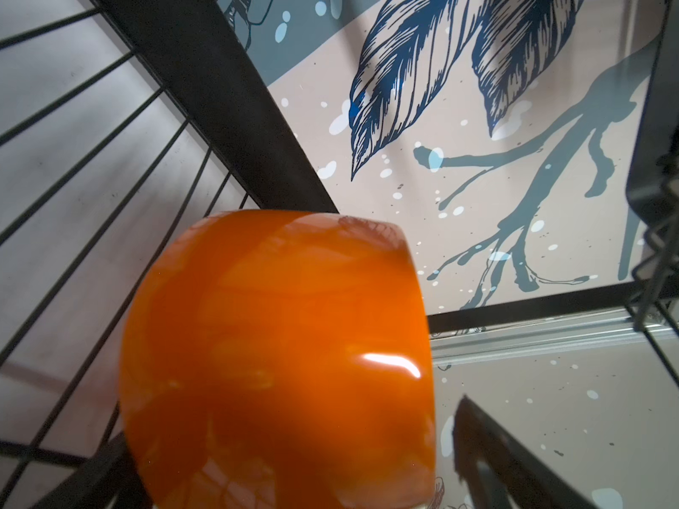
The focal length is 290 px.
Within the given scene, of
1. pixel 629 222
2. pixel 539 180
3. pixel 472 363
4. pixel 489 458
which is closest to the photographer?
pixel 489 458

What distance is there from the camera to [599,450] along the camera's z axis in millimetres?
463

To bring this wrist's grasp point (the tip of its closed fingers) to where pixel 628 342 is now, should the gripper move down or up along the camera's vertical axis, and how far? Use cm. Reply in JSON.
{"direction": "down", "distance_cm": 8.6}

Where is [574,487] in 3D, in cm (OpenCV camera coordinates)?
(33.5, 31.4, 45.1)

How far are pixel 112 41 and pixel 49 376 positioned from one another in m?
0.139

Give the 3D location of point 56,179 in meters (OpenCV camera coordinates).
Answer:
(-0.108, -0.027, 0.099)

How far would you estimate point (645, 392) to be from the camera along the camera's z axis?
47.9 cm

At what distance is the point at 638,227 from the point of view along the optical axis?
0.426 metres

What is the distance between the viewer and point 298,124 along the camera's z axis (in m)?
0.323

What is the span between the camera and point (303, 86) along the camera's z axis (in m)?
0.297

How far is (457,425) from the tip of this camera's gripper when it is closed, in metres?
0.048

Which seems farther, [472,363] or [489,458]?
[472,363]

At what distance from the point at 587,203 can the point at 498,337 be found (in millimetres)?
287

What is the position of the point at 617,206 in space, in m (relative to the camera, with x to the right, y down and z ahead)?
(0.356, -0.058, 0.406)

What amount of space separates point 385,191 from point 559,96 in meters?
0.195

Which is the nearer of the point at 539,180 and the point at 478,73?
the point at 478,73

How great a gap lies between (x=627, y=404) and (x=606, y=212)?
0.938ft

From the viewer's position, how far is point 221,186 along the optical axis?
173 mm

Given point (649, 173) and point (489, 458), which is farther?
point (649, 173)

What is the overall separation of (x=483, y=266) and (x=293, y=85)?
385 mm

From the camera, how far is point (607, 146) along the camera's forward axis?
352mm

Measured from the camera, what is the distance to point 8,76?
8.8 centimetres

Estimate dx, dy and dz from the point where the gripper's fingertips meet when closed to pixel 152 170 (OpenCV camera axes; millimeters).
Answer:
(-81, -87, 36)

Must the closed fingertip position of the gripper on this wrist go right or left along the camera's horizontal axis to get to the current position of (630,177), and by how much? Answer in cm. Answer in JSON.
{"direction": "right", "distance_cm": 16.6}

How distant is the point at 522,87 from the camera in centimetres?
30.8

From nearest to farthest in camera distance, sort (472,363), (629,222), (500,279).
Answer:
(629,222) → (500,279) → (472,363)

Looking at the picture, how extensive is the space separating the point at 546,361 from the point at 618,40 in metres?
0.470
